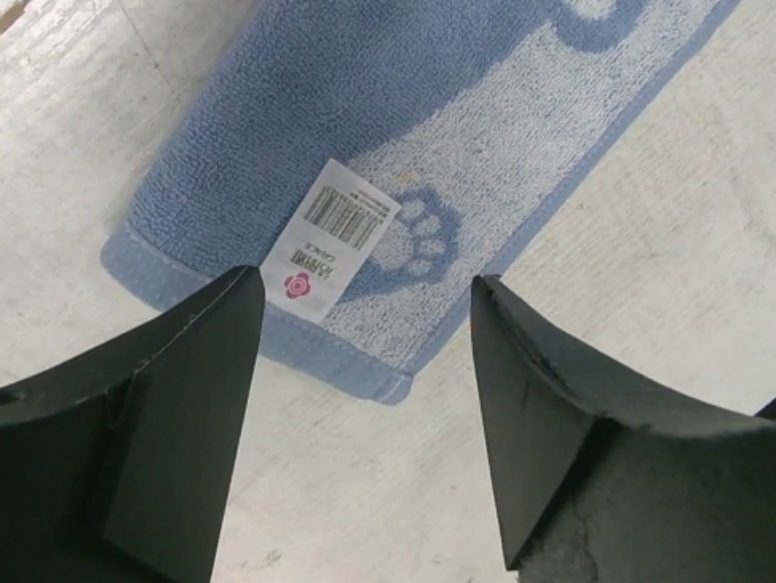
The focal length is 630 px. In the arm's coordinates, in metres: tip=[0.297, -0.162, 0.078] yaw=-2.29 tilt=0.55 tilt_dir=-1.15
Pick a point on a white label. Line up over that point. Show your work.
White label: pixel (344, 214)
Going straight down, the gripper lands at: (325, 193)
Error right in the picture ≈ 0.006 m
Error up in the picture ≈ -0.009 m
Picture right, in the arm's axes = (cos(yaw), sin(yaw)) = (cos(-2.29), sin(-2.29)) = (-0.659, -0.752)
Picture up, in the arm's axes = (-sin(yaw), cos(yaw)) = (0.752, -0.659)
Move = error right · picture right + error up · picture up = 0.006 · (-0.659, -0.752) + (-0.009) · (0.752, -0.659) = (-0.011, 0.001) m
Goal = tip + move = (0.297, -0.162) + (-0.011, 0.001) = (0.286, -0.161) m
Distance to move = √((-0.011)² + 0.001²) = 0.011 m
Lined up before moving (within 0.02 m)? 0.011 < 0.02, so yes
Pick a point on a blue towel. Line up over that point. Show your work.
Blue towel: pixel (489, 5)
Going straight down, the gripper lands at: (325, 193)
Error right in the picture ≈ 0.054 m
Error up in the picture ≈ 0.058 m
Picture right, in the arm's axes = (cos(yaw), sin(yaw)) = (cos(-2.29), sin(-2.29)) = (-0.659, -0.752)
Picture up, in the arm's axes = (-sin(yaw), cos(yaw)) = (0.752, -0.659)
Move = error right · picture right + error up · picture up = 0.054 · (-0.659, -0.752) + 0.058 · (0.752, -0.659) = (0.008, -0.079) m
Goal = tip + move = (0.297, -0.162) + (0.008, -0.079) = (0.305, -0.241) m
Distance to move = √(0.008² + (-0.079)²) = 0.079 m
Lined up before moving (within 0.02 m)? 0.079 ≥ 0.02, so no
